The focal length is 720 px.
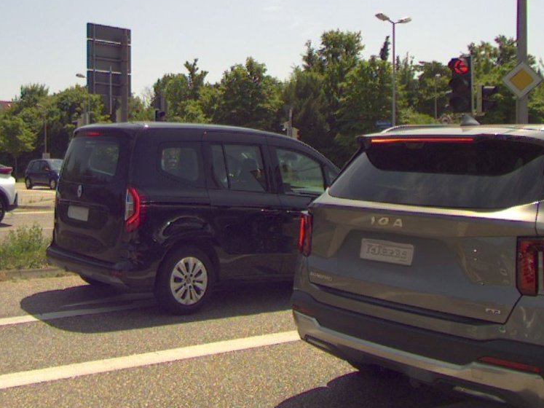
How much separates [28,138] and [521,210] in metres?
73.3

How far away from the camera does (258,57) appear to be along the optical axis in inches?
2458

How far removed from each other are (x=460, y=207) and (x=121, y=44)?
86.2 ft

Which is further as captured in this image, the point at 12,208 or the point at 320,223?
the point at 12,208

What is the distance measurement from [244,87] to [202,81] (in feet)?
50.2

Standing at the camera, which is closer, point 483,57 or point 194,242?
point 194,242

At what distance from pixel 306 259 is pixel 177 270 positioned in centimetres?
264

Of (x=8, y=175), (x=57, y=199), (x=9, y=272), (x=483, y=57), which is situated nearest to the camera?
(x=57, y=199)

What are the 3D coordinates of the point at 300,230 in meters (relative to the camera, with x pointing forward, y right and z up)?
(4.62, 0.16, -0.16)

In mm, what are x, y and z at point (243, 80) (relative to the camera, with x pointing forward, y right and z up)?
(62154, -2477, 10187)

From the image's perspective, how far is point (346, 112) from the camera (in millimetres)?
60249

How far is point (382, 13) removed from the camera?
32435 mm

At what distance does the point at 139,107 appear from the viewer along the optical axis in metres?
72.7

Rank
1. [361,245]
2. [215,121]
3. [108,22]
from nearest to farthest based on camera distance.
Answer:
[361,245] < [108,22] < [215,121]

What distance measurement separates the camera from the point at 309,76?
63225 millimetres

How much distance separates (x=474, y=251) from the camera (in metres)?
3.79

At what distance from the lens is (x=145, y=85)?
253 feet

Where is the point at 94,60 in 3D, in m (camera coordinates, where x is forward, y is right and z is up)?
(27.79, -7.04, 5.48)

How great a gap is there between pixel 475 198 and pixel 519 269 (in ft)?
1.22

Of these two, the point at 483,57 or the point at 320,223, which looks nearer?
the point at 320,223

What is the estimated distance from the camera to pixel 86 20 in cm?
2744

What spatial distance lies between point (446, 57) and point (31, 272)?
10519mm

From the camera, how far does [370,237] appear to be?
4.30m
